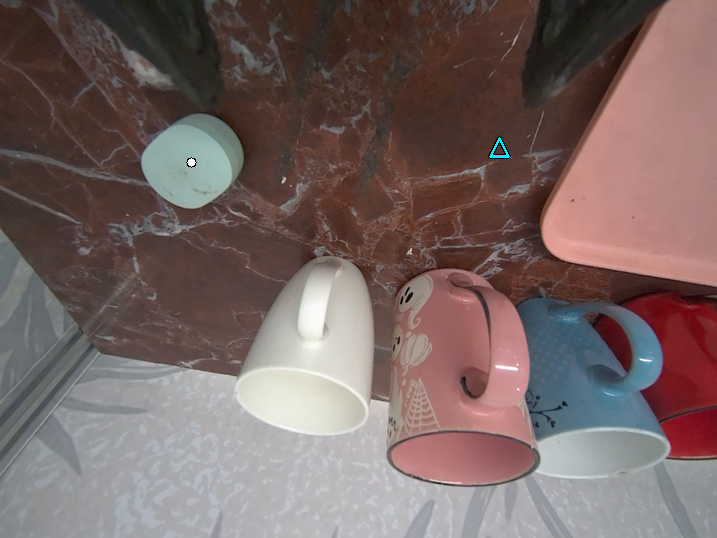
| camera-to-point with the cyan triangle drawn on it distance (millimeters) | 171 |
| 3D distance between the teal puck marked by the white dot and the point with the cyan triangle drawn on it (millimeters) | 177 |
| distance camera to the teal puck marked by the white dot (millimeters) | 177 |
